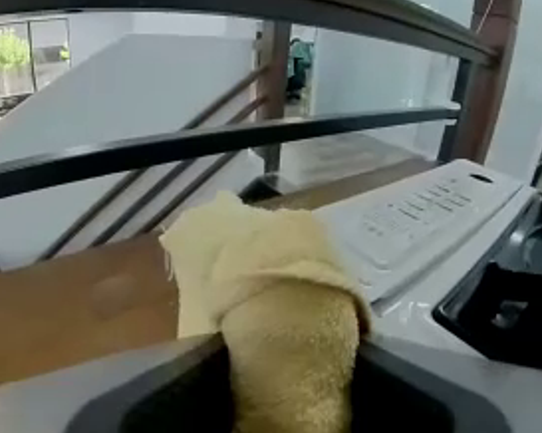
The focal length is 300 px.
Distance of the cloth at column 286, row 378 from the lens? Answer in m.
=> 0.092 metres
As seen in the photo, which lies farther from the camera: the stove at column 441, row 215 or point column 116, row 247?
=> point column 116, row 247
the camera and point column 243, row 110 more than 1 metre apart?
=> yes
